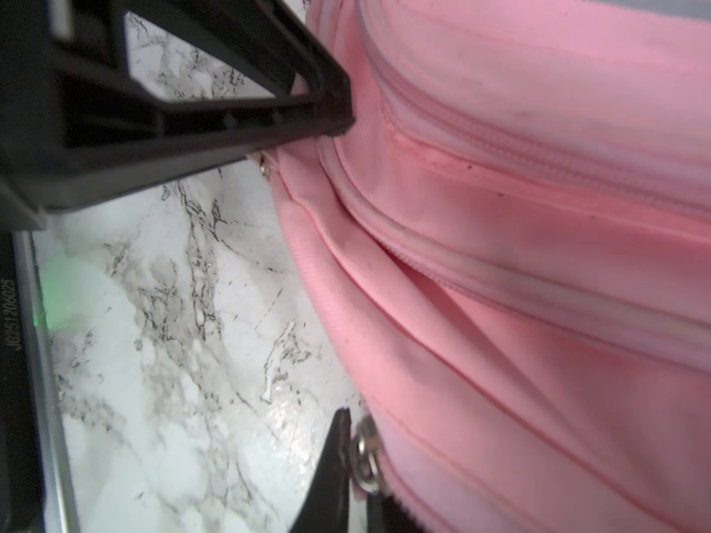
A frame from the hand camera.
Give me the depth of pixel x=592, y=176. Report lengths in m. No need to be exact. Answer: The depth is 0.09 m.
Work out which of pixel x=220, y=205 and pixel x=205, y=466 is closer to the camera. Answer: Closer: pixel x=205, y=466
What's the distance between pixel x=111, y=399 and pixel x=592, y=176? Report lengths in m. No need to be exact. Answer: I get 0.21 m.
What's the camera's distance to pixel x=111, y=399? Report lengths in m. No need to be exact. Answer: The camera is 0.14 m from pixel x=111, y=399.
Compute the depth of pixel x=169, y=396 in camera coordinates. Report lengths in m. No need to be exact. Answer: Approximately 0.14 m.
